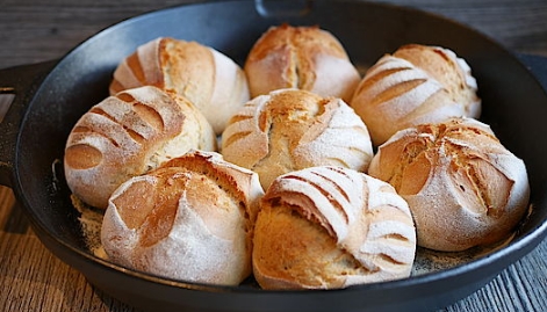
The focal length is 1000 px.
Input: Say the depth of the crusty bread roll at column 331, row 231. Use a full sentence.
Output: The camera sees the crusty bread roll at column 331, row 231 at a depth of 0.55 metres.
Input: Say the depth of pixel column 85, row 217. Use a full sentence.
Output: The camera sees pixel column 85, row 217 at a depth of 0.67 metres.
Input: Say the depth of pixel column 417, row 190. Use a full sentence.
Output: The camera sees pixel column 417, row 190 at a depth of 0.61 metres.
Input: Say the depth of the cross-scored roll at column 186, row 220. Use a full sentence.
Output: The camera sees the cross-scored roll at column 186, row 220 at a depth of 0.57 metres.
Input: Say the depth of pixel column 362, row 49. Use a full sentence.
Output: The camera sees pixel column 362, row 49 at a depth of 0.82 metres.
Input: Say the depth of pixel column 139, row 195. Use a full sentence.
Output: The camera sees pixel column 139, row 195 at a depth of 0.59 metres.
